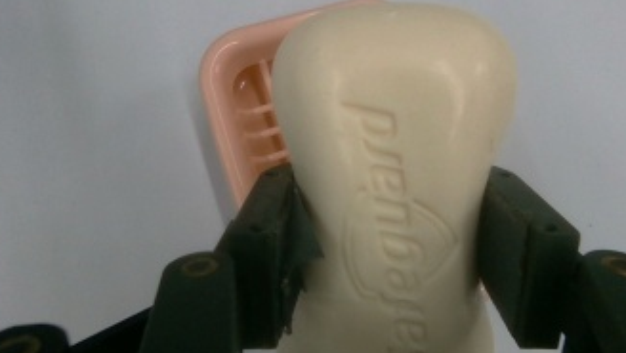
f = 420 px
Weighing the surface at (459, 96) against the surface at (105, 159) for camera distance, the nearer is the surface at (459, 96).
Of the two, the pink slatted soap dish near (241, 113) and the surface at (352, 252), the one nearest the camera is the surface at (352, 252).
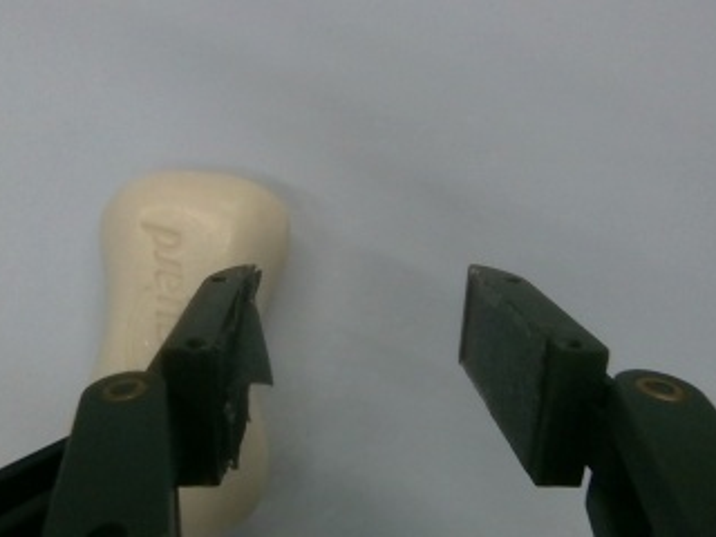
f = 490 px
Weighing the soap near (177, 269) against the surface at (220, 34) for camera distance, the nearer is the soap near (177, 269).
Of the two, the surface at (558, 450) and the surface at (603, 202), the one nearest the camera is the surface at (558, 450).
